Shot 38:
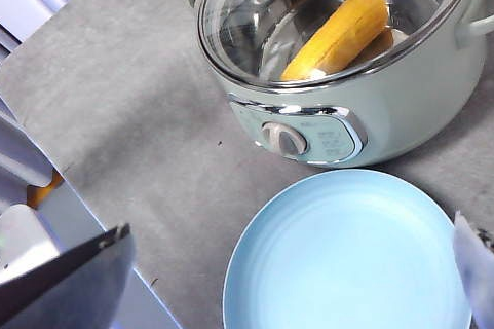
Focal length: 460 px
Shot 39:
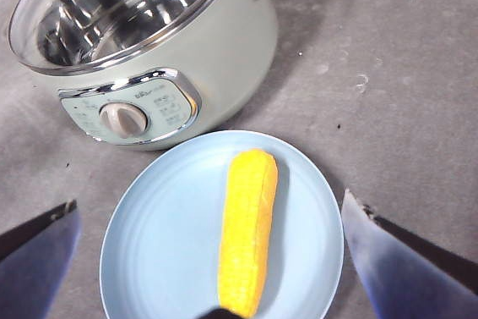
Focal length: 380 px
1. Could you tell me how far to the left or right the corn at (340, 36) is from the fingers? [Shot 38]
3.9 centimeters to the right to line up with the corn at (340, 36).
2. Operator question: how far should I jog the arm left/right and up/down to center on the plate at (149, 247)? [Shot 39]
Move the gripper 5.8 centimeters to the left and 14.1 centimeters down.
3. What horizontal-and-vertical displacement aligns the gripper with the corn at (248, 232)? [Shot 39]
Shift it 2.5 centimeters to the right and 9.3 centimeters down.
